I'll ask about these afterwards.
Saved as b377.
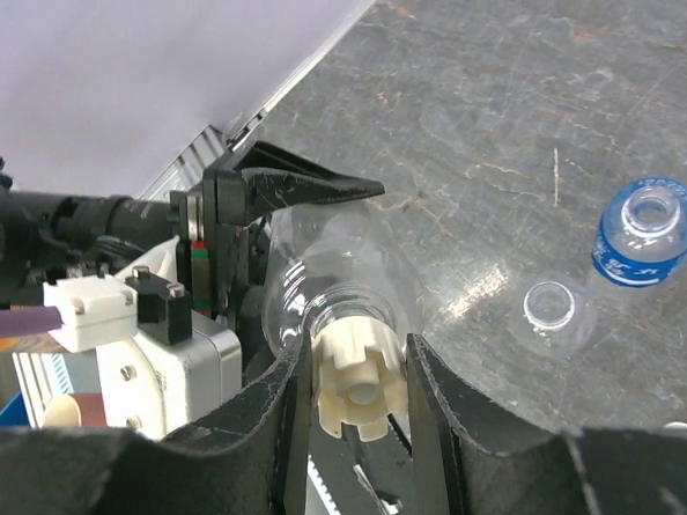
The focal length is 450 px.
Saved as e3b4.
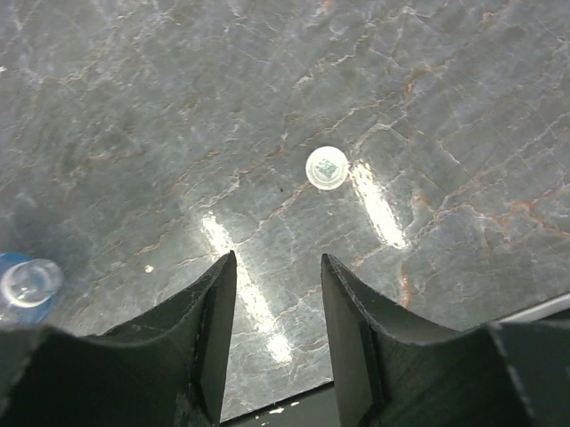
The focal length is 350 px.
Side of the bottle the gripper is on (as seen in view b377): left
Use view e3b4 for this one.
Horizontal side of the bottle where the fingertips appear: right
